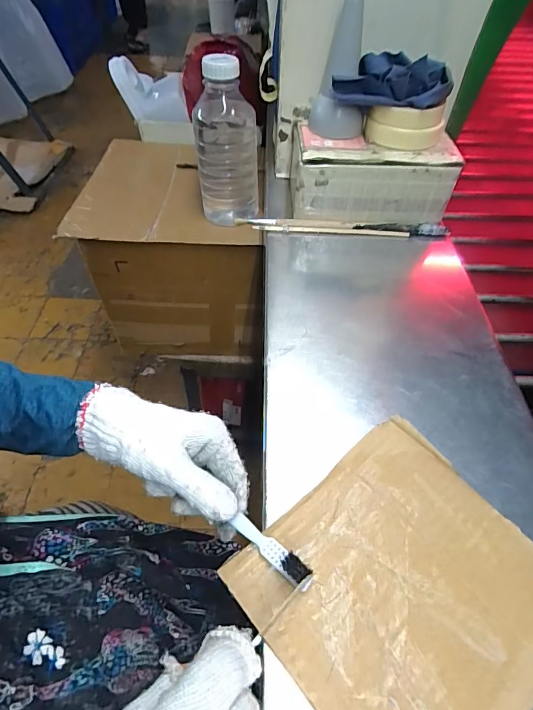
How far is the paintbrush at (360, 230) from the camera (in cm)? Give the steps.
Opposite edges: (250, 225), (448, 233)
True size across the line of sight ≈ 25.2 cm
Apparent size = √((448 − 250)² + (233 − 225)²) = 198 px
Focal length ≈ 410 px
Depth = focal length × true size ÷ apparent size = 410 × 25.2 ÷ 198 = 52.2 cm
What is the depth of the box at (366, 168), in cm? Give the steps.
Opposite edges: (290, 168), (457, 179)
True size across the line of sight ≈ 21.7 cm
Apparent size = √((457 − 290)² + (179 − 168)²) = 167 px
Depth = focal length × true size ÷ apparent size = 410 × 21.7 ÷ 167 = 53.3 cm
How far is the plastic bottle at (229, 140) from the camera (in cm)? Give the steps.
Opposite edges: (216, 53), (233, 225)
True size across the line of sight ≈ 25.2 cm
Apparent size = √((233 − 216)² + (225 − 53)²) = 173 px
Depth = focal length × true size ÷ apparent size = 410 × 25.2 ÷ 173 = 59.7 cm
